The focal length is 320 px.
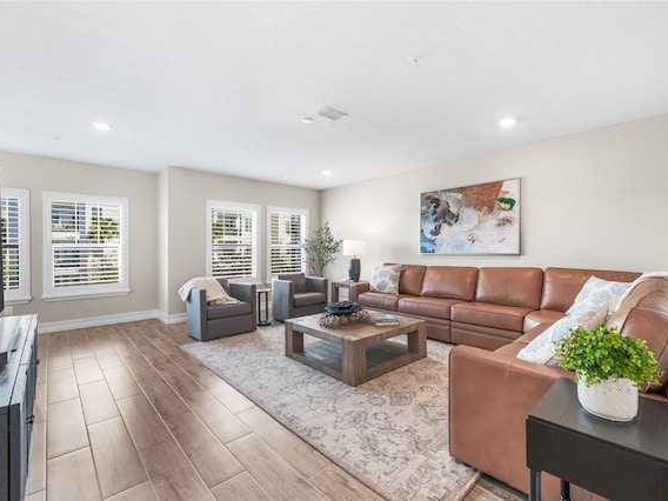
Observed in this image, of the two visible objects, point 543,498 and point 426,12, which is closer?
point 543,498

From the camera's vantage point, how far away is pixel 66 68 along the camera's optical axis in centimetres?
239

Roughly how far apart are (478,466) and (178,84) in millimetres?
3333

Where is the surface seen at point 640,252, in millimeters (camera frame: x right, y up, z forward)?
(3289, -19, 3307)

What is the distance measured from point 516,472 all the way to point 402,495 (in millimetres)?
566

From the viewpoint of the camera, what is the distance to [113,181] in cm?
523

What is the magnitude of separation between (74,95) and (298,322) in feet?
9.40

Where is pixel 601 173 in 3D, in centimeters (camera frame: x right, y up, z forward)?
(306, 88, 353)

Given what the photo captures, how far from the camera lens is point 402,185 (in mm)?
5574

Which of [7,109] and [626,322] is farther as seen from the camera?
[7,109]

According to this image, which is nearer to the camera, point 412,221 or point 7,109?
point 7,109

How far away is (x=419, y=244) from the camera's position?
5297 mm

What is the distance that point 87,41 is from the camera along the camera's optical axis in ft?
6.82

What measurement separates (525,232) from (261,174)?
4.30 metres

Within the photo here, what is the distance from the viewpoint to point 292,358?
3.50m

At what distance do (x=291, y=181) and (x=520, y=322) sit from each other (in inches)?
184

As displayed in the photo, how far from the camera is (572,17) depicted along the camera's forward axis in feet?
5.93

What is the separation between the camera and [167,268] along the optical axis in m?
5.20

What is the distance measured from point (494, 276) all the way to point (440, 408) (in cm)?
235

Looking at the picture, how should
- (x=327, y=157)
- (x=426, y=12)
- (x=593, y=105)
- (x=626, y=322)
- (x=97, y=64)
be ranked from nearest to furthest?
(x=626, y=322) < (x=426, y=12) < (x=97, y=64) < (x=593, y=105) < (x=327, y=157)

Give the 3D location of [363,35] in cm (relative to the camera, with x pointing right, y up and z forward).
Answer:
(19, 135, 199)

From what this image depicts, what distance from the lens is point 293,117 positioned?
3231 millimetres

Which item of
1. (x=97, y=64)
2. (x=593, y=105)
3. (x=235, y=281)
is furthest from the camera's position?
(x=235, y=281)
